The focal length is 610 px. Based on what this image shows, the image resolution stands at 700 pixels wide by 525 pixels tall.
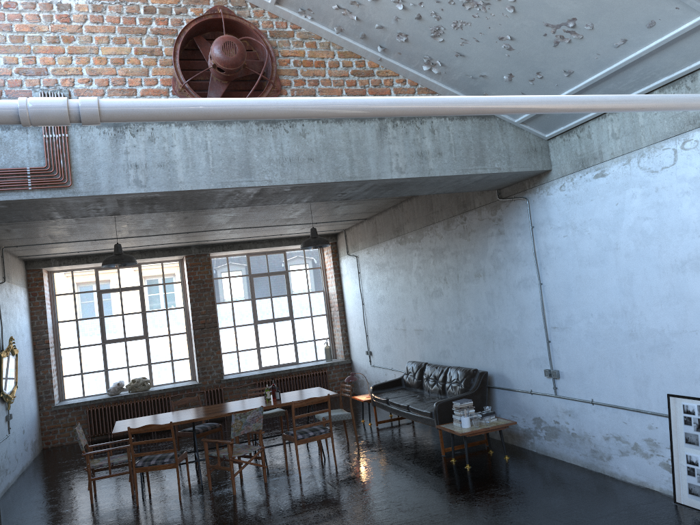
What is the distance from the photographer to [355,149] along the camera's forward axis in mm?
6212

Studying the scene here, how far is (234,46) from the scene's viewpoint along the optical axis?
5652 mm

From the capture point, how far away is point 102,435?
12.6m

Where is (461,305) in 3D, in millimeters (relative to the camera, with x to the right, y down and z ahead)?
(1700, 664, 9275)

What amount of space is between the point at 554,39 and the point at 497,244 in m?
3.34

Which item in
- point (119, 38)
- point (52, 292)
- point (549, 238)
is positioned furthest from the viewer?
point (52, 292)

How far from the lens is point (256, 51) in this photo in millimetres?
6352

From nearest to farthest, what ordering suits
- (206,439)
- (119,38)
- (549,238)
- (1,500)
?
(119,38) → (549,238) → (206,439) → (1,500)

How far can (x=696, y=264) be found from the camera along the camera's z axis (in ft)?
17.3

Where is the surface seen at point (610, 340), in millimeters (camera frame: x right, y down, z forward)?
(2724, 820, 6349)

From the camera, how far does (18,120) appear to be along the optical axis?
7.68ft

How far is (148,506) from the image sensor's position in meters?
7.51

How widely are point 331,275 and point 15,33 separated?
10144 mm

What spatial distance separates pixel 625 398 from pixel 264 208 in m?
6.09

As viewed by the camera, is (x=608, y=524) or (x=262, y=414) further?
(x=262, y=414)

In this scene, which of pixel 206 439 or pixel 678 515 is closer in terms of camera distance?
pixel 678 515

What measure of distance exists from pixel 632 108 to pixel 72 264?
12.1 m

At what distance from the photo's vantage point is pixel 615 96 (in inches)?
128

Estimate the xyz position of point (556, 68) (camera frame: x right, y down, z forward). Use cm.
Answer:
(193, -181, 567)

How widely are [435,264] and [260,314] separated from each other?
6221 millimetres

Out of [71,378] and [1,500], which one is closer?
[1,500]

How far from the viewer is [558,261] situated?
23.0ft

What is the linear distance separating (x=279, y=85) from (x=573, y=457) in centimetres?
534
